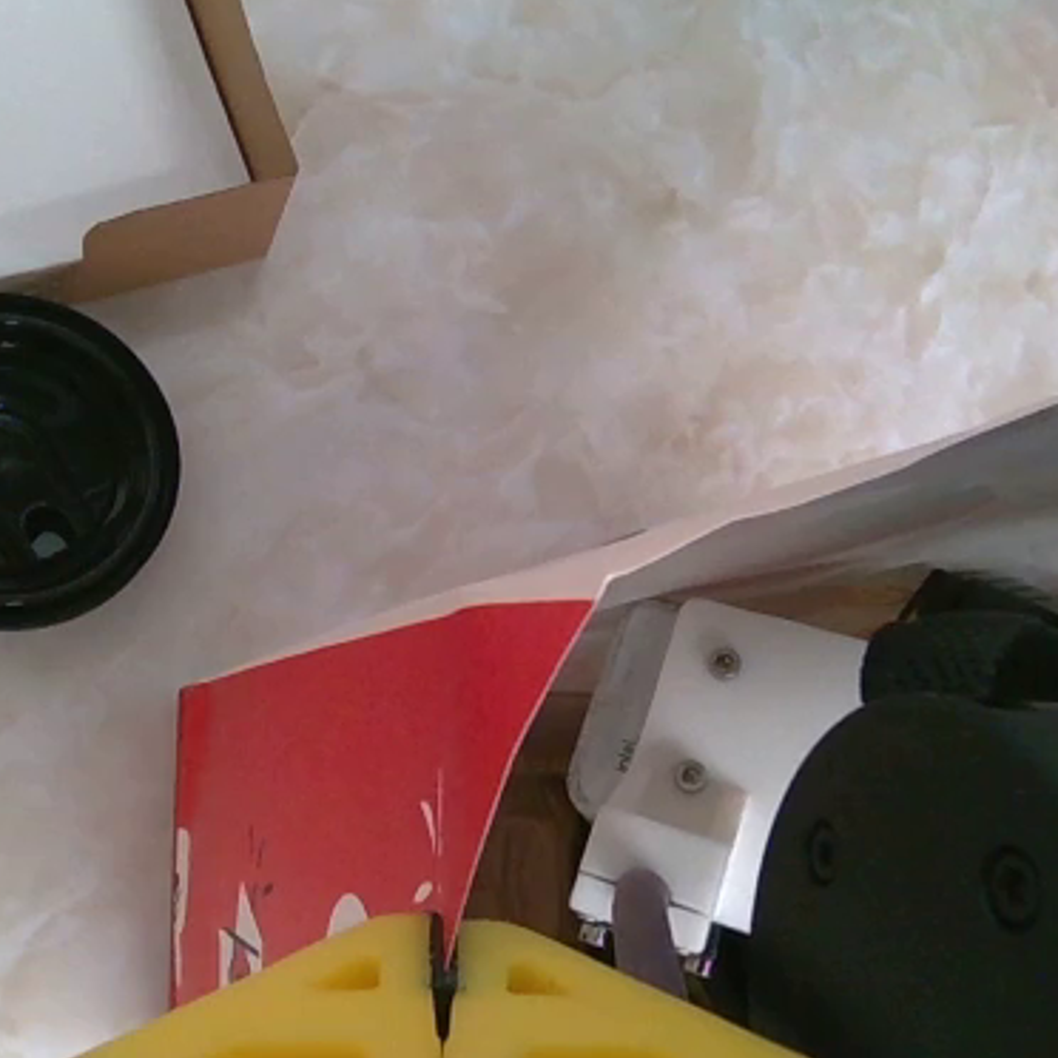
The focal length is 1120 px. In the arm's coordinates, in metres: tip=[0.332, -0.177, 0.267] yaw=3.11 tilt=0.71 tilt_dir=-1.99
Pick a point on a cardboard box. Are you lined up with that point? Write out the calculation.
Cardboard box: at (217, 228)
Where the gripper would land if lowered vertically: (183, 844)
Gap right in the picture ≈ -0.002 m
Gap up in the picture ≈ 0.176 m
Picture right, in the arm's axes = (cos(yaw), sin(yaw)) = (cos(3.11), sin(3.11)) = (-1.000, 0.032)
Picture up, in the arm's axes = (-sin(yaw), cos(yaw)) = (-0.032, -1.000)
Move = gap right × picture right + gap up × picture up = -0.002 × (-1.000, 0.032) + 0.176 × (-0.032, -1.000) = (-0.004, -0.176) m
Goal = tip + move = (0.332, -0.177) + (-0.004, -0.176) = (0.328, -0.353) m
Length of the move = √((-0.004)² + (-0.176)²) = 0.176 m
Lined up (within 0.02 m)? 0.176 ≥ 0.02, so no
